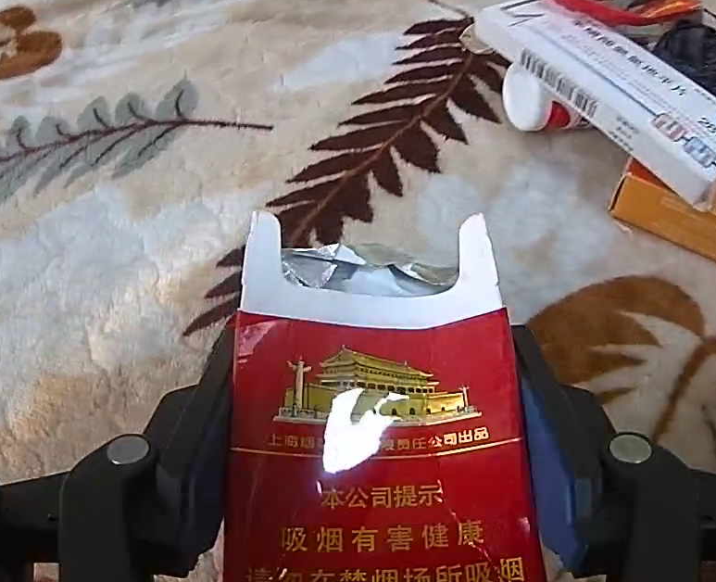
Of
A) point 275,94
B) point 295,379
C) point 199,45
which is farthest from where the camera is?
point 199,45

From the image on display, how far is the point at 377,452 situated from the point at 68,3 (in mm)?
343

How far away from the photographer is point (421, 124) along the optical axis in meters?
0.224

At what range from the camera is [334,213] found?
19.7 centimetres

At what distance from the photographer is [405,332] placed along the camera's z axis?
0.110 meters

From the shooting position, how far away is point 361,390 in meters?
0.105

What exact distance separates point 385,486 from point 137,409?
89mm

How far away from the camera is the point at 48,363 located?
6.34 inches

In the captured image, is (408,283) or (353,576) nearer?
(353,576)

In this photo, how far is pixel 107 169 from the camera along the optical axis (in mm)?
210

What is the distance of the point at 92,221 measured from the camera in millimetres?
195

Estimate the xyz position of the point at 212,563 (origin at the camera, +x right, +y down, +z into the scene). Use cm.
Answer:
(-3.6, 7.0, 12.9)

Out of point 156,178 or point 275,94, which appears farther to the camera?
point 275,94

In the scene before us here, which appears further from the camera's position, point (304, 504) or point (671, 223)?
point (671, 223)

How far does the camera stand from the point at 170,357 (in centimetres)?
16.4

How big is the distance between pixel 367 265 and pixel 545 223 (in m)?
0.102

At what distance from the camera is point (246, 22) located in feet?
0.875

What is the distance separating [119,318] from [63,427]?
41 mm

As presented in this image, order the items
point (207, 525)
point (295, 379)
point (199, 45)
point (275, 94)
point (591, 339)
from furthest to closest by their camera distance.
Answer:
point (199, 45) > point (275, 94) > point (591, 339) > point (295, 379) > point (207, 525)

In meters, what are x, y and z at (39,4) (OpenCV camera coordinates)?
(-0.216, -0.179, 0.300)

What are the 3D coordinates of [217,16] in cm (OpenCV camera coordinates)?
(-7.7, -14.3, 27.1)

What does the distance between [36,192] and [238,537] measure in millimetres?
177

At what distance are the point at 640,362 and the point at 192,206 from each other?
6.33 inches
